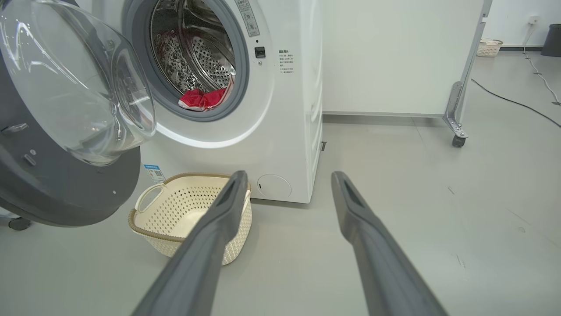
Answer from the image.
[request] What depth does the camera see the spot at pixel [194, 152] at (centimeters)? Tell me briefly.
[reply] 62.3cm or so.
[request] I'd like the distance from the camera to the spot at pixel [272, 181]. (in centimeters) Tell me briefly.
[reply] About 61.4cm from the camera.
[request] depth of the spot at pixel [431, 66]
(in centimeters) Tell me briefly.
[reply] 83.7cm from the camera.
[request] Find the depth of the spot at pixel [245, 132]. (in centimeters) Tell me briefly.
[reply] Approximately 55.2cm.
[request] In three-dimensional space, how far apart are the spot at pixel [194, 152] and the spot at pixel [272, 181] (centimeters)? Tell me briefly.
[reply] It's about 24.0cm.
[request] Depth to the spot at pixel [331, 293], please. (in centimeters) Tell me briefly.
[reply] Close to 44.3cm.
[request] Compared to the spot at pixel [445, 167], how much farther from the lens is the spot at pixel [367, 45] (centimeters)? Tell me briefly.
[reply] It's 11.9cm farther away.
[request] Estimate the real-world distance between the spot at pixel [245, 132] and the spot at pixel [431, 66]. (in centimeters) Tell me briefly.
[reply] Best guess: 79.8cm.
